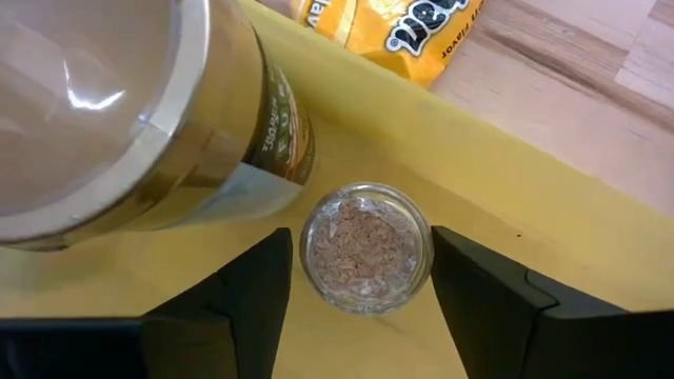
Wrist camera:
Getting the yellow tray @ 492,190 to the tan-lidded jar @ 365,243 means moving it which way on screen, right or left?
Left
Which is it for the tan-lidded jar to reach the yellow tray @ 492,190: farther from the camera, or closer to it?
Farther
